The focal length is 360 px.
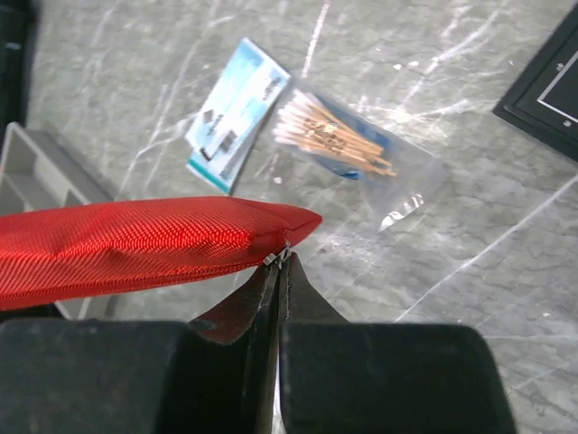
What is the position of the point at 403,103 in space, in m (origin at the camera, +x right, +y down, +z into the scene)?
(0.072, -0.075, 0.238)

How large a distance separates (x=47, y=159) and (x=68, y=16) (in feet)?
0.570

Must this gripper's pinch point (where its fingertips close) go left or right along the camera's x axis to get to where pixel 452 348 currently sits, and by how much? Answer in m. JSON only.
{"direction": "right", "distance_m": 0.020}

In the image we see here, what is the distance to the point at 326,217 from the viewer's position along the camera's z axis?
0.271 metres

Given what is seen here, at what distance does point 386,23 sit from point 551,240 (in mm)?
172

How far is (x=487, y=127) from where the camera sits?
0.215 metres

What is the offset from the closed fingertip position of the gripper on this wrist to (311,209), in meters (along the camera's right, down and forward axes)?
(0.017, -0.023, 0.128)

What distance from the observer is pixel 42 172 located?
1.528ft

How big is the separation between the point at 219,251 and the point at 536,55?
191 mm

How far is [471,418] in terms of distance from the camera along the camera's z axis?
28 mm

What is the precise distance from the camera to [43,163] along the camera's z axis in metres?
0.461

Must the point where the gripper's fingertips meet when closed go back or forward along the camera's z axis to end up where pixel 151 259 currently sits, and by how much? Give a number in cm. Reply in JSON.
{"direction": "back", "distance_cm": 2.1}

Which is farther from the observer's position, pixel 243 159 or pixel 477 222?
pixel 243 159

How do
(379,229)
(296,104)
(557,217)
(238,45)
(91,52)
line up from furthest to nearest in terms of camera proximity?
(91,52)
(238,45)
(296,104)
(379,229)
(557,217)

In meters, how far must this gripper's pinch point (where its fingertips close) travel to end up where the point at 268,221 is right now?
0.018

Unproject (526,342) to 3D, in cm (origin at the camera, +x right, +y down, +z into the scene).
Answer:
(13.9, 7.7, 21.2)

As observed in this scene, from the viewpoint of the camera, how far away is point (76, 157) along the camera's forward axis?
42.9cm

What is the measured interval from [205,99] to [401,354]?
327 mm

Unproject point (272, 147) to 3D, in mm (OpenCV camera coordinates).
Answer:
(-19, -55, 291)

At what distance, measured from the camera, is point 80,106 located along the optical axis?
41.7 cm

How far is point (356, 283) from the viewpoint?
0.263 meters

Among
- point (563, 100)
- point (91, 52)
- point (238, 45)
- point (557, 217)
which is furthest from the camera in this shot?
point (91, 52)

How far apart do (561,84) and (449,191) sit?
80mm

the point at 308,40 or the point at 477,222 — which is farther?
the point at 308,40

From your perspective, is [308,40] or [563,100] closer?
[563,100]

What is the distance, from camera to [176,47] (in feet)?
1.100
